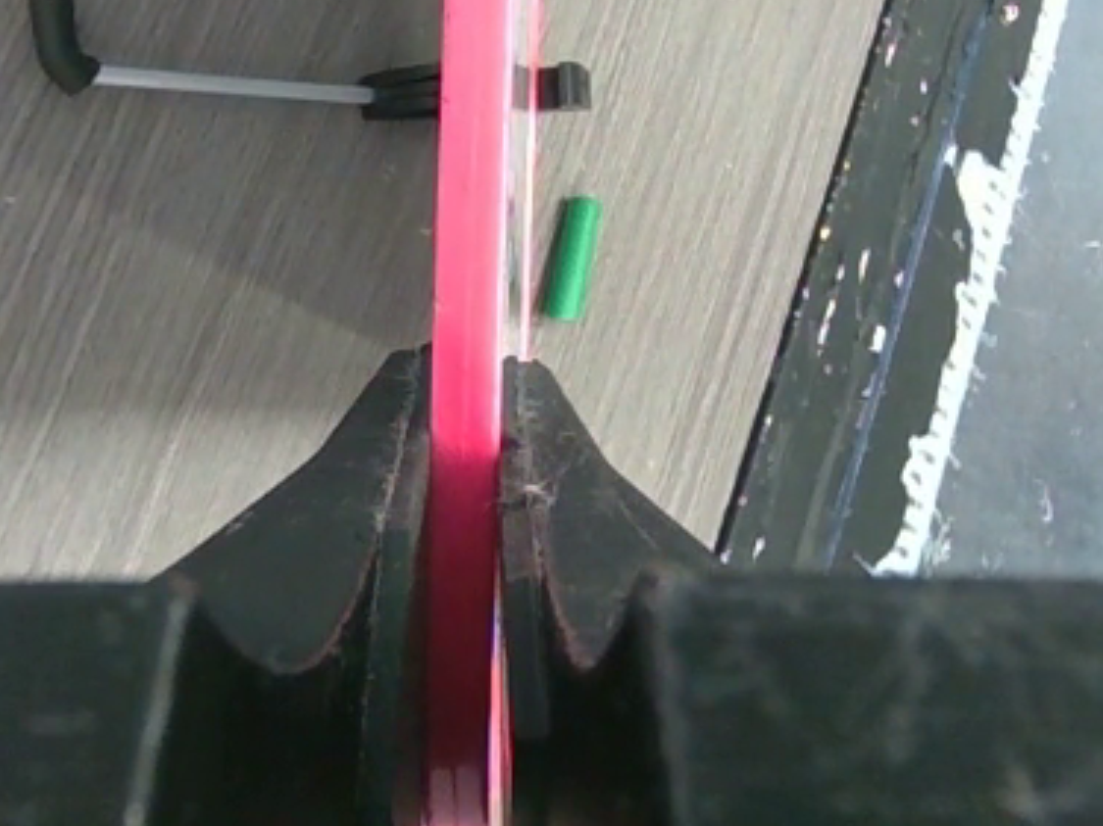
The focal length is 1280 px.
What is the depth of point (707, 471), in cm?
47.9
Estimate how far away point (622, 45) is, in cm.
44.7
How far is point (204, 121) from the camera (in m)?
0.347
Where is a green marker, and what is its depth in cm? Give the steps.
Pixel: (577, 216)
Endpoints: (559, 318), (584, 197)
Size in the image = sqrt((584 - 559)^2 + (318 - 197)^2) = 124 px
Physical size ≈ 4.1 cm
Depth = focal length * physical size / size in the image = 1280 * 4.1 / 124 = 42.3 cm
